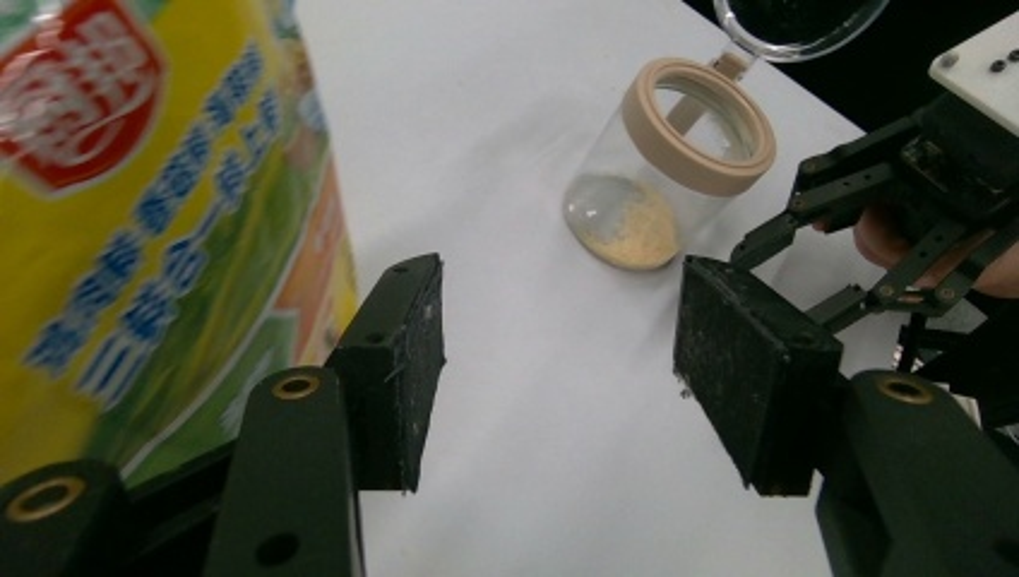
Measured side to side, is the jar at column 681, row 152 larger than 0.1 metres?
no

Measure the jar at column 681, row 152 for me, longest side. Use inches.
about 4.6 inches

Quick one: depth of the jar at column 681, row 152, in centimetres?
about 23.6 centimetres

